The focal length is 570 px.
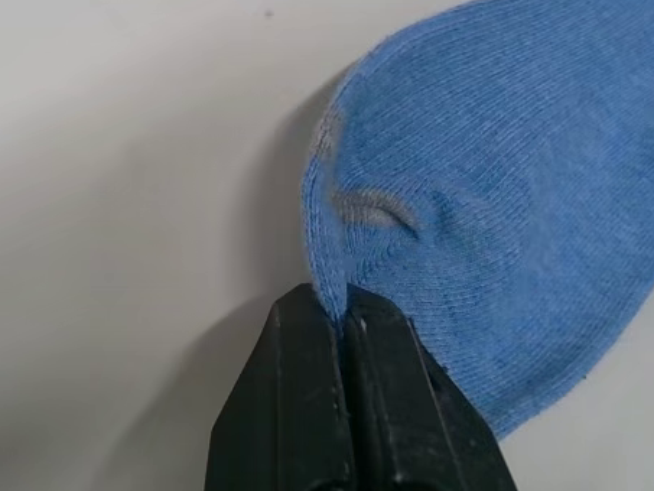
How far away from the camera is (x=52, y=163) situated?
9.3cm

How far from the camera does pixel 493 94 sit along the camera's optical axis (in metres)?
0.12

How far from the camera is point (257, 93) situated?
0.11 metres

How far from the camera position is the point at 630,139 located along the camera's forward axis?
0.14 metres

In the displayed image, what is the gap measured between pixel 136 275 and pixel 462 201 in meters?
0.06

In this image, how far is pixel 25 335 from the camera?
86mm

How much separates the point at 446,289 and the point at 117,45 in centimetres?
7.7

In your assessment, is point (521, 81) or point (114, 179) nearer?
point (114, 179)

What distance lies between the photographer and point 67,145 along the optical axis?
9.4 cm

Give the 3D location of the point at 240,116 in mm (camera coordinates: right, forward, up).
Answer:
(-16, 107, 24)

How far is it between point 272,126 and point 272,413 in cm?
6.1

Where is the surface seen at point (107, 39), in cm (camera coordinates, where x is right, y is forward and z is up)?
(-4.1, 10.2, 3.8)

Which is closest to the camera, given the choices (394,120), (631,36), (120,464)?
(120,464)

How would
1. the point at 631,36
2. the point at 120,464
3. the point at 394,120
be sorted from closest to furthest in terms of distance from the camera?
the point at 120,464 → the point at 394,120 → the point at 631,36

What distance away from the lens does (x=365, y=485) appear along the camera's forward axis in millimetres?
63

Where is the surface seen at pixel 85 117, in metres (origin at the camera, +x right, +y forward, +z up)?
(-0.043, 0.097, 0.023)

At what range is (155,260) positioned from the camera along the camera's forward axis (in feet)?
0.31

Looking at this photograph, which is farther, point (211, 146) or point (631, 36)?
point (631, 36)

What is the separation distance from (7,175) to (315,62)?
62 millimetres

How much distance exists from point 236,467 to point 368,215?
5.6 cm

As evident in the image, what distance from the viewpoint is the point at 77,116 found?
96 mm

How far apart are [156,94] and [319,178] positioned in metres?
0.04

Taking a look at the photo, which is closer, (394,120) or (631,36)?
(394,120)
